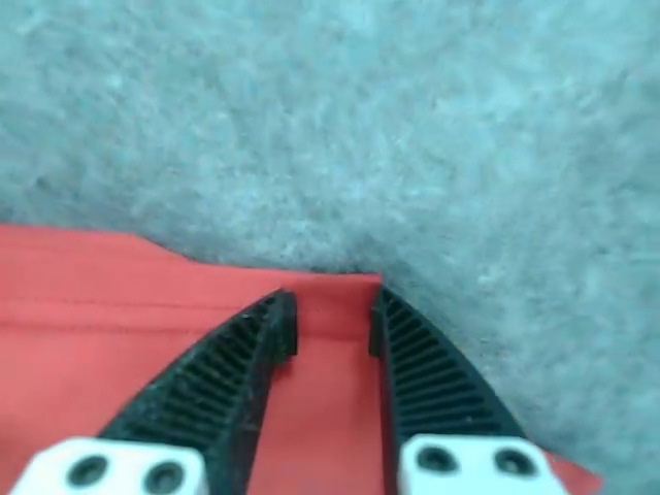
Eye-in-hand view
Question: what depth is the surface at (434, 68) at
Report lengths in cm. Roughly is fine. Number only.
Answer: 10

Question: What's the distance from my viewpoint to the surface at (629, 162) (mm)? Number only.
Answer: 109

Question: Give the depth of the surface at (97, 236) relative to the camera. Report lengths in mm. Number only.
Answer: 122

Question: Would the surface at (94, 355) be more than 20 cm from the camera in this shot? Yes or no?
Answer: no

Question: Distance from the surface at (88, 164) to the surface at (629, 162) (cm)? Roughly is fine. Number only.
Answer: 13

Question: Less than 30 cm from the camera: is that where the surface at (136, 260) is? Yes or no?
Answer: yes

